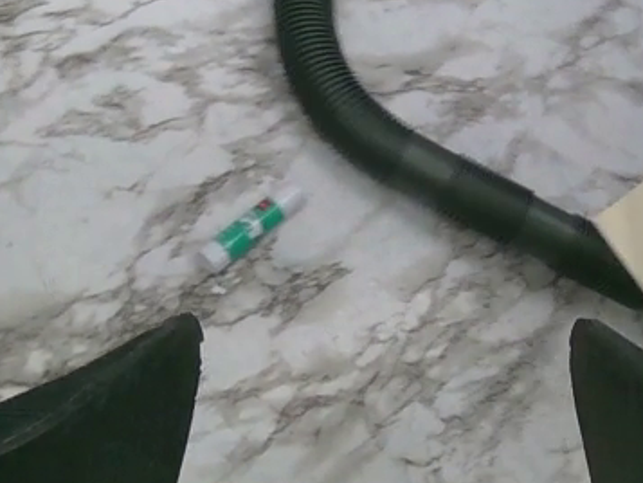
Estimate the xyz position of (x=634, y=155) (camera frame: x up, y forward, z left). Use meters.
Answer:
(0.077, 0.604, -0.281)

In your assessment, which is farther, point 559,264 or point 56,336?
point 559,264

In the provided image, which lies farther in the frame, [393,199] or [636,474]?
[393,199]

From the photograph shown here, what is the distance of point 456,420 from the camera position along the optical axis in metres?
0.484

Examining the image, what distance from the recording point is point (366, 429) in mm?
468

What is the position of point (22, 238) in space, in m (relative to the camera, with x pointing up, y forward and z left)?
(0.002, 0.457, 0.181)

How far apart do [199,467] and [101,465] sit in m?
0.348

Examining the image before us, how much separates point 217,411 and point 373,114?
0.737 ft

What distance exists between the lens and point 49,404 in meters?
0.101

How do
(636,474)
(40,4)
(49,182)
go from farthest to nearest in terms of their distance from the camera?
(40,4) → (49,182) → (636,474)

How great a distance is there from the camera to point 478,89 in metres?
0.583

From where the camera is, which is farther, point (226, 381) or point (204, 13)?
point (204, 13)

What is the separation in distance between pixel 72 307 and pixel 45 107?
0.447ft

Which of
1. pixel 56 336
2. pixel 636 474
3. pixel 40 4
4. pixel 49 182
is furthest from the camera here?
pixel 40 4

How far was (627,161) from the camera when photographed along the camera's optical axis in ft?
1.968

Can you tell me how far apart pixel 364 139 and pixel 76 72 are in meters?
0.199

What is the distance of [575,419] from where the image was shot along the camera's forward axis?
0.506 meters

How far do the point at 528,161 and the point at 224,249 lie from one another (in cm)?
26.7

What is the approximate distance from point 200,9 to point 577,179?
0.331m

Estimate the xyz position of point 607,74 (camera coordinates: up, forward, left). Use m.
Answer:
(0.155, 0.628, -0.266)

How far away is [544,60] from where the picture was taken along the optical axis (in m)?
0.613

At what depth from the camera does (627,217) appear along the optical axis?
0.840 feet

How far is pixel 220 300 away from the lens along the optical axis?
0.473m
